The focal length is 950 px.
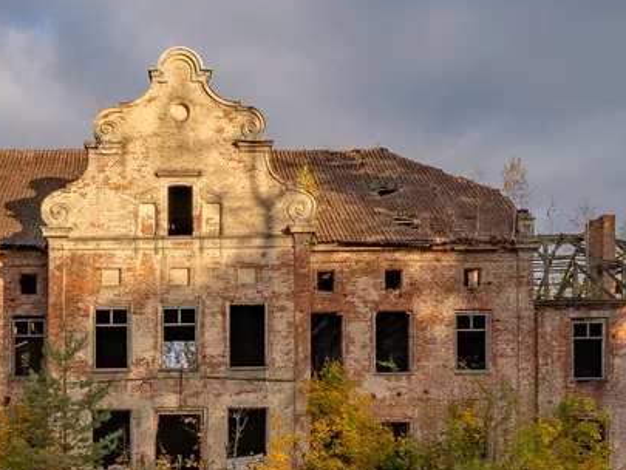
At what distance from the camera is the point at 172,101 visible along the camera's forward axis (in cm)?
2321

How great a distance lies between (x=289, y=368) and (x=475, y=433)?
485cm

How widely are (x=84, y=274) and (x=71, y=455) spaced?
435 cm

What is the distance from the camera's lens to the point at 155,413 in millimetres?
22882

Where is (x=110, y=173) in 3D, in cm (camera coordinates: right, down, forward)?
(-501, -150, 2300)

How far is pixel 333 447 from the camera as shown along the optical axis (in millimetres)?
22777

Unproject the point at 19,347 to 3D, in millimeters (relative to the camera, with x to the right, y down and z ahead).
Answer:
(-7669, 2948, 24194)

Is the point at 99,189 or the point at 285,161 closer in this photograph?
the point at 99,189

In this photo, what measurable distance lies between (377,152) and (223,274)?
7.86 metres

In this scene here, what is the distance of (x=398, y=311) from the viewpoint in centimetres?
2501

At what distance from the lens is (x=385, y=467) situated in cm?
2308

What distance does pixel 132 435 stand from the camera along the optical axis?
74.7 feet

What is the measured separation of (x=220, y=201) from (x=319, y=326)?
15.7 feet

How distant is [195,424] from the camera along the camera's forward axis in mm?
23216

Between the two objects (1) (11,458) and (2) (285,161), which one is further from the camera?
(2) (285,161)

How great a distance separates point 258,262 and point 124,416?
502 centimetres

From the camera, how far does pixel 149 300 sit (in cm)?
2301

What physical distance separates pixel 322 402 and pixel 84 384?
5.65 metres

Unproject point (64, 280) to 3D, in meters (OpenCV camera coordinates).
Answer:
(-6.08, 1.13, 22.69)

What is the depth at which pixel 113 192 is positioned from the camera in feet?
75.4
